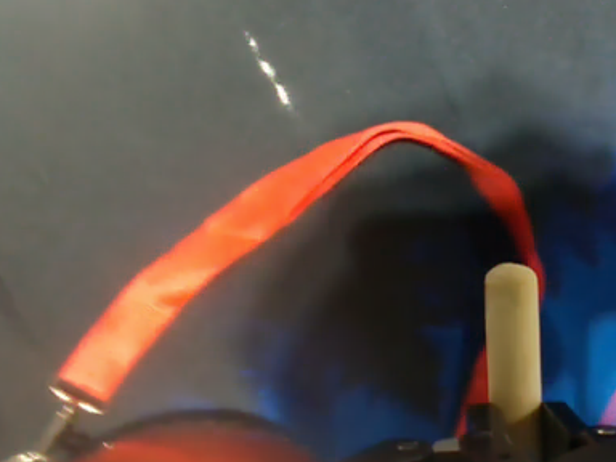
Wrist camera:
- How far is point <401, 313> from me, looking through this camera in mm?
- 357 millimeters
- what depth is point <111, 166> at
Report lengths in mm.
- 347 millimeters
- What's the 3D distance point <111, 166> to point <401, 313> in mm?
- 153 millimeters
